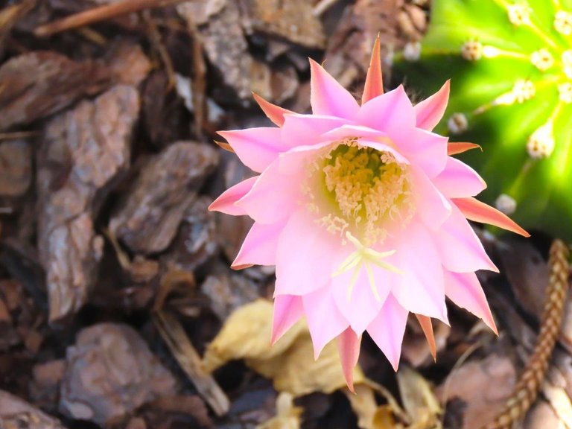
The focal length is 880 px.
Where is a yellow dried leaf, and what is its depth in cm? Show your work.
Location: (278, 356)
Edge pixels: (221, 331), (360, 381)
Size in the image = sqrt((360 - 221)^2 + (381 - 331)^2) = 148 px
Real size: about 5.1 cm
Depth = focal length * real size / size in the image = 880 * 5.1 / 148 = 30.3 cm
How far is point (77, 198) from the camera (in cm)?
30.6
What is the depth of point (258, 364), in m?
0.31
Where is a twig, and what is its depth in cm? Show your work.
Location: (542, 342)
Edge pixels: (509, 427), (567, 249)
Size in the image = sqrt((567 - 509)^2 + (427 - 249)^2) = 187 px
Real size: about 6.2 cm
Depth = focal length * real size / size in the image = 880 * 6.2 / 187 = 29.2 cm
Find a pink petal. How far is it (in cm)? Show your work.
Location: (419, 273)
Edge pixels: (410, 222), (427, 316)
Size in the image = sqrt((427 - 410)^2 + (316 - 222)^2) = 96 px
Real size: about 2.5 cm
Depth = focal length * real size / size in the image = 880 * 2.5 / 96 = 22.9 cm
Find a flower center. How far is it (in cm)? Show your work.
Location: (362, 191)
Edge pixels: (325, 154), (404, 223)
Size in the image = sqrt((404 - 325)^2 + (223 - 154)^2) = 105 px
Real size: about 3.0 cm
Depth = focal length * real size / size in the image = 880 * 3.0 / 105 = 25.1 cm
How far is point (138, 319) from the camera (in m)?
0.32
